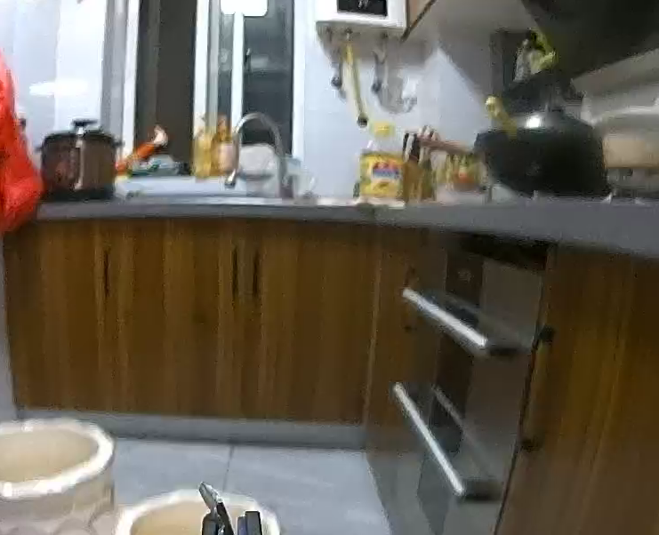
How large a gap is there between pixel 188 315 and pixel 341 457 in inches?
26.00

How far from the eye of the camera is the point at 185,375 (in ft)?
5.43

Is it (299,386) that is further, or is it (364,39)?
(364,39)

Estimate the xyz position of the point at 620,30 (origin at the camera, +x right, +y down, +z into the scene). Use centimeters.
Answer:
(69.5, -59.6, 108.4)

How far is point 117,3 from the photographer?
2.07 m

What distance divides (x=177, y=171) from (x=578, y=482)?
79.11 inches

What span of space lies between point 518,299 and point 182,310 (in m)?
1.18

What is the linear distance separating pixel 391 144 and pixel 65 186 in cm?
116.2

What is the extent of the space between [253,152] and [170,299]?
74.5 cm

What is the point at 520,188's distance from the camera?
116.5 centimetres

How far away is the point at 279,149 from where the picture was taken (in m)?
2.10

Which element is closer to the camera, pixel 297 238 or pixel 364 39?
pixel 297 238

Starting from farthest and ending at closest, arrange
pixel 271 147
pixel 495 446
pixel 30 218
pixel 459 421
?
pixel 271 147
pixel 30 218
pixel 459 421
pixel 495 446

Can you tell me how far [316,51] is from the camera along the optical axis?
215.9 centimetres

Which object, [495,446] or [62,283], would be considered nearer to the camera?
[495,446]

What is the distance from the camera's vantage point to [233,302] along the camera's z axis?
1649mm

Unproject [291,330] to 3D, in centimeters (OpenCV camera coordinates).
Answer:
(-11.7, 19.2, 167.4)

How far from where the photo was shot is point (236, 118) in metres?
2.27

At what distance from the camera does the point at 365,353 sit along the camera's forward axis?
170.1cm

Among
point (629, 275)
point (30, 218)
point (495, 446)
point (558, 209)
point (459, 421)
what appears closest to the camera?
point (629, 275)

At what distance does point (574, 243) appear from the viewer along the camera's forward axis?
0.52 metres

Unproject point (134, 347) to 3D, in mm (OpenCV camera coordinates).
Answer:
(-608, 241, 1630)

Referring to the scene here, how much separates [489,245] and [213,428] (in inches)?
47.12
